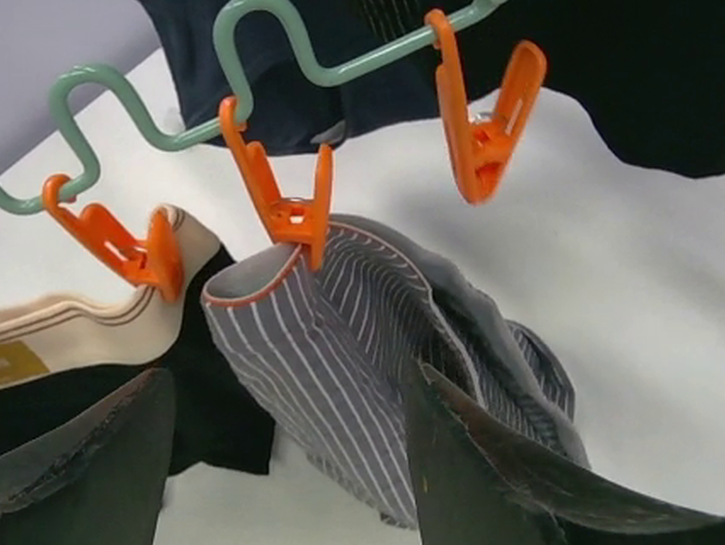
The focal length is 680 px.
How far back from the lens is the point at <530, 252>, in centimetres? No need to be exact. Around 48 cm.
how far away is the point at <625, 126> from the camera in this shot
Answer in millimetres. Close to 237 mm.
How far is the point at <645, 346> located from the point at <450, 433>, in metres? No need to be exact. It comes to 0.37 m.
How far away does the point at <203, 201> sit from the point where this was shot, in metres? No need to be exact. About 0.59 m.
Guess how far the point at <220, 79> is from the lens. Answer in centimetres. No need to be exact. Roughly 32 cm from the viewpoint.
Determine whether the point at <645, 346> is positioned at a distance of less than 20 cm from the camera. No
